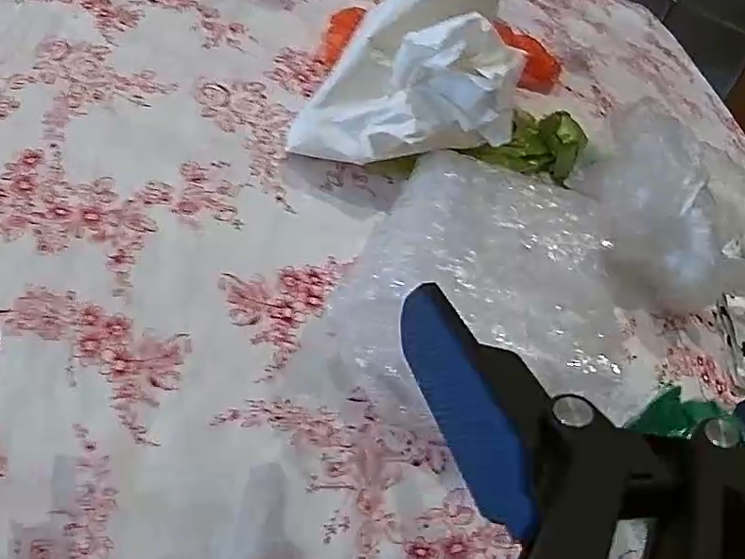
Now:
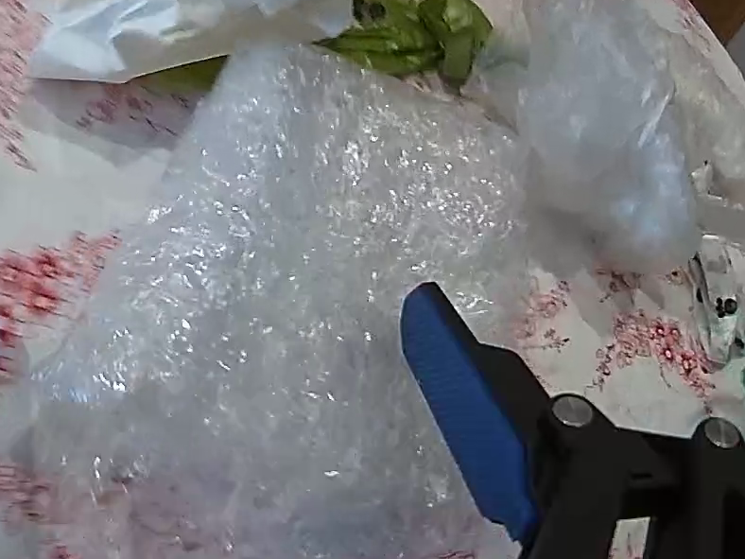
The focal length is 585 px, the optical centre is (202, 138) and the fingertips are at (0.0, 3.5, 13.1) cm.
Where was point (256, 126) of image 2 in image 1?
[439, 201]
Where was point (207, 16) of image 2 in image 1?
[429, 128]
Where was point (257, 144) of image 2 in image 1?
[440, 213]
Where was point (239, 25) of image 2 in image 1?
[443, 134]
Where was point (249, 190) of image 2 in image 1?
[437, 243]
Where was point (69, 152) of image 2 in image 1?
[319, 205]
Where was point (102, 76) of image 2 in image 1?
[353, 158]
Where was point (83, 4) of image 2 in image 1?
[334, 105]
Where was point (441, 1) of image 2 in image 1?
[555, 122]
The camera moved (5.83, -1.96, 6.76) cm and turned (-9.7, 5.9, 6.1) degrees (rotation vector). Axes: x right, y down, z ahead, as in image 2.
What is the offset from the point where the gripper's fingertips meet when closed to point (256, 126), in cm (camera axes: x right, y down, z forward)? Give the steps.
Match in image 1: (439, 201)
Lens distortion: too large to triangulate
Depth ≈ 14.9 cm
Right of the camera = (x - centre x) × depth / focal length = (256 - 202) × 14.9 / 585 = 1.4 cm
Down from the camera = (y - centre y) × depth / focal length = (126 - 138) × 14.9 / 585 = -0.3 cm
From the fingertips = (right, down, depth) - fingertips = (1.4, -0.3, 14.9) - (0.0, 3.5, 13.1) = (1.4, -3.8, 1.8) cm
Would closing now pinch that exact spot? no
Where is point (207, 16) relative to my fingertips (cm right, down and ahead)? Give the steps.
Match in image 1: (429, 128)
Lens distortion: too large to triangulate
Depth ≈ 13.8 cm
Right of the camera = (x - centre x) × depth / focal length = (207 - 202) × 13.8 / 585 = 0.1 cm
Down from the camera = (y - centre y) × depth / focal length = (16 - 138) × 13.8 / 585 = -2.9 cm
From the fingertips = (right, down, depth) - fingertips = (0.1, -2.9, 13.8) - (0.0, 3.5, 13.1) = (0.1, -6.4, 0.7) cm
Would closing now pinch that exact spot? no
